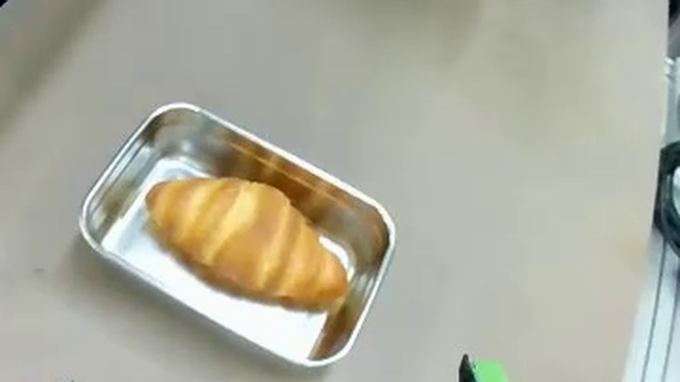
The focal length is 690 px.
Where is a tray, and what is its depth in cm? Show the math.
Position in the image: (182, 140)
Opposite edges: (109, 165), (371, 301)
Size in the image = √((371 - 109)² + (301 - 165)²) = 295 px
True size ≈ 19.2 cm
Depth = focal length · true size / size in the image = 690 · 19.2 / 295 = 44.9 cm
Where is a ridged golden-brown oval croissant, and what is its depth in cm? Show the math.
Position in the image: (237, 229)
Opposite edges: (151, 217), (337, 258)
Size in the image = √((337 - 151)² + (258 - 217)²) = 190 px
True size ≈ 12.8 cm
Depth = focal length · true size / size in the image = 690 · 12.8 / 190 = 46.5 cm
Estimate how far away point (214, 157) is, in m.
0.48
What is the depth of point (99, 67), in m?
0.53
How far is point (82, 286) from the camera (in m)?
0.44
